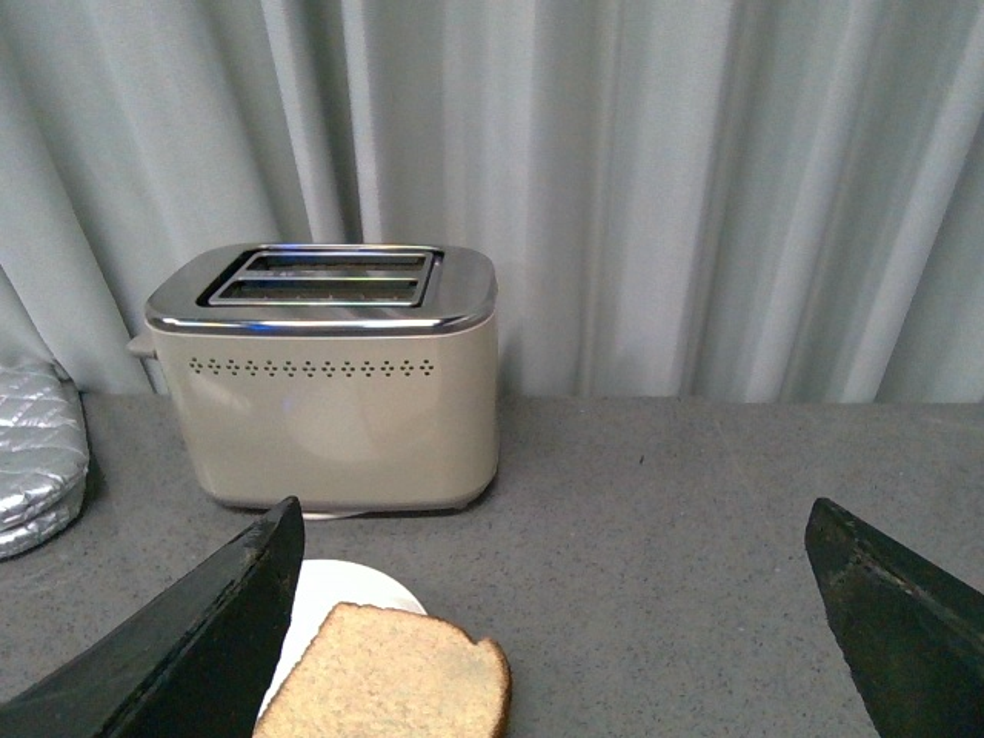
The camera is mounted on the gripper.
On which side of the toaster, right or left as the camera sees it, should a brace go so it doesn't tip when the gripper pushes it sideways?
Left
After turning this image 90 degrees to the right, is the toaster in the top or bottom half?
Top
